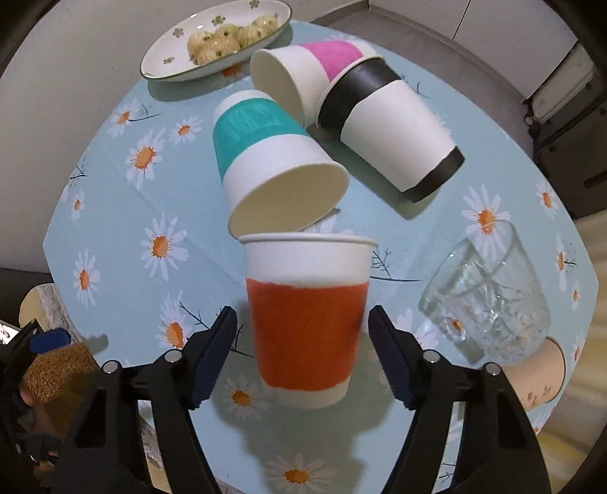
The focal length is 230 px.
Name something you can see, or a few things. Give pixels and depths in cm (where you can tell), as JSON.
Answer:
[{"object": "clear glass", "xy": [489, 293]}, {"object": "black-banded cup", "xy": [390, 125], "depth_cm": 11.4}, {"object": "teal-banded cup", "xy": [265, 163], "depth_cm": 9.9}, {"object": "orange band", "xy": [307, 315]}, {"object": "beige cup", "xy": [538, 379]}, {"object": "pink-banded cup", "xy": [304, 72], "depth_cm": 11.3}]

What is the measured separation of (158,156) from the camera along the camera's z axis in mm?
187

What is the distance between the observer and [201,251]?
171 millimetres

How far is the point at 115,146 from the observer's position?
0.20m

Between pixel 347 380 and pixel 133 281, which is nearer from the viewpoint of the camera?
pixel 347 380

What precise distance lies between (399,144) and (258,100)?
3.61 inches

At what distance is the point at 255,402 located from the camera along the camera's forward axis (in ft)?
0.51

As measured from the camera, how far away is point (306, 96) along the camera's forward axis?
0.396ft

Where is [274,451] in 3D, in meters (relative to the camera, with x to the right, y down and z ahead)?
(-0.022, 0.173, 0.147)

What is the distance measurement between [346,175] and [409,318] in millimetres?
111

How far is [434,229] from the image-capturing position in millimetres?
160

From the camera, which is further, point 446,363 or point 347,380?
point 347,380

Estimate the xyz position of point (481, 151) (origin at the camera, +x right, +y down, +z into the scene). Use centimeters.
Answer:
(18.1, -10.1, 16.3)

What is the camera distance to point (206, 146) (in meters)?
0.18

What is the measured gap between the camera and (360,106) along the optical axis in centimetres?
11.5

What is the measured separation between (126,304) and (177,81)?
9.78 inches

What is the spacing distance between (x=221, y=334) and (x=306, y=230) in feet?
0.32

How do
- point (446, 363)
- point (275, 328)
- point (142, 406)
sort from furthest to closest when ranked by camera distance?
point (142, 406) → point (275, 328) → point (446, 363)
